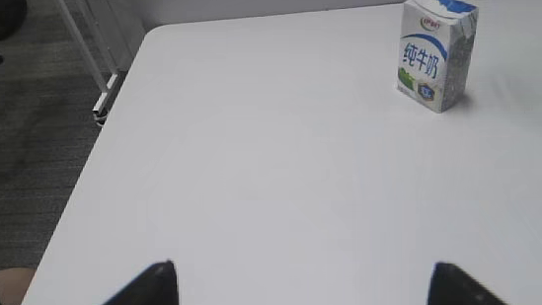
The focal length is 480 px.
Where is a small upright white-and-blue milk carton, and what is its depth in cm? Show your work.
Location: (436, 49)
Edges: (399, 44), (469, 56)
Apparent size = sqrt((469 - 399)^2 + (56 - 44)^2) = 71 px
True size: about 6.7 cm
Distance from the camera = focal length * true size / apparent size = 480 * 6.7 / 71 = 45.3 cm
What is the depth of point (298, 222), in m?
0.420
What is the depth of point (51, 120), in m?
1.618
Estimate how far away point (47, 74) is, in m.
1.811
